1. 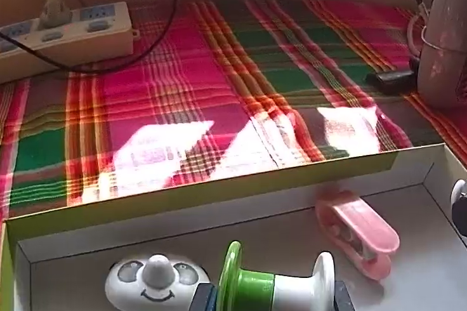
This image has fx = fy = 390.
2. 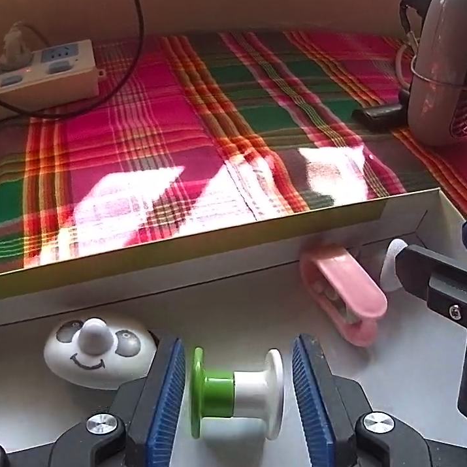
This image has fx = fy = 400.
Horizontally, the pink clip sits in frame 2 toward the right.
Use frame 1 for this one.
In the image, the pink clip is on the right.
